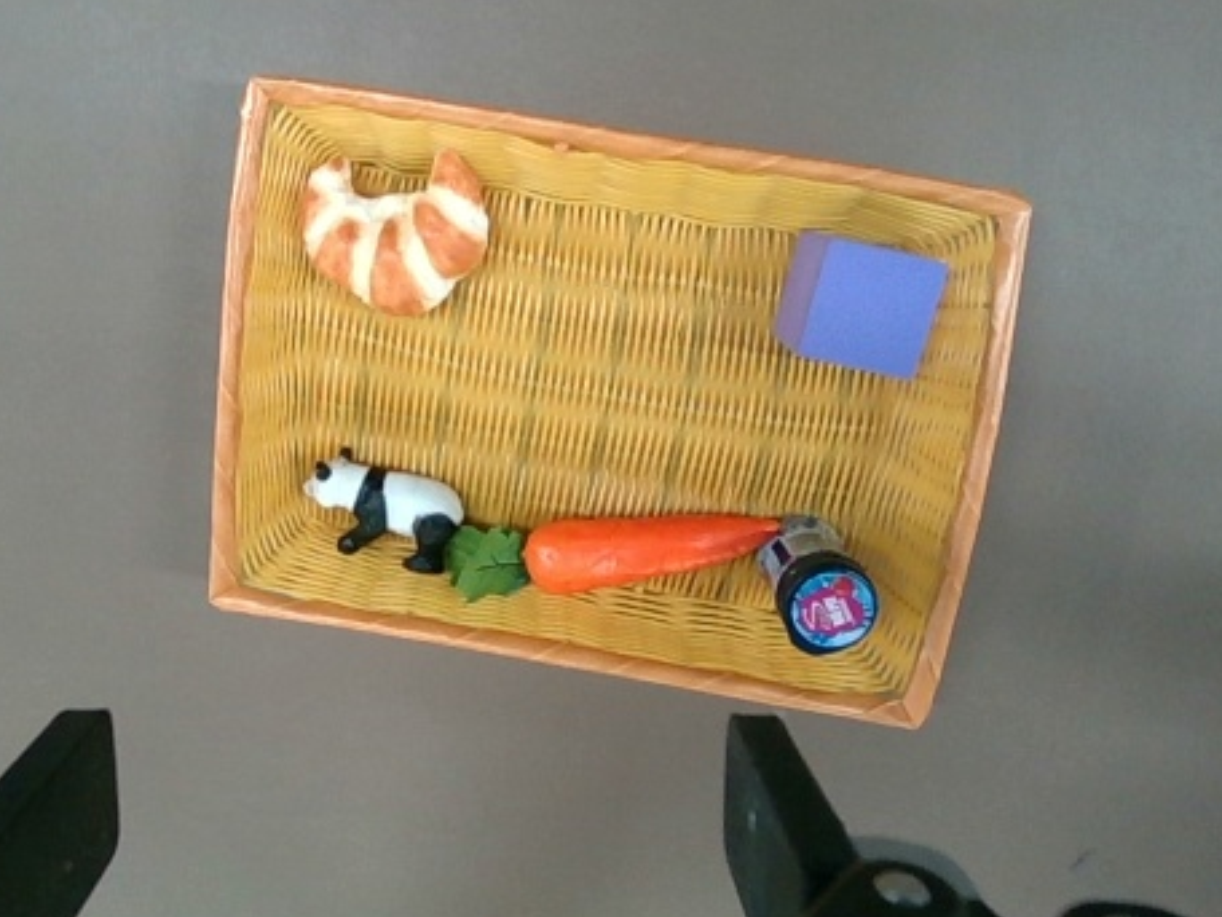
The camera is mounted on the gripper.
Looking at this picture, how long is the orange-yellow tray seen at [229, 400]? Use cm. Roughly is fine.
40cm
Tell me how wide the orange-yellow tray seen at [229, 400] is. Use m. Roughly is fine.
0.28m
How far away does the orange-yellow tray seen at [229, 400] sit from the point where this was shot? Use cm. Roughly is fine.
55cm
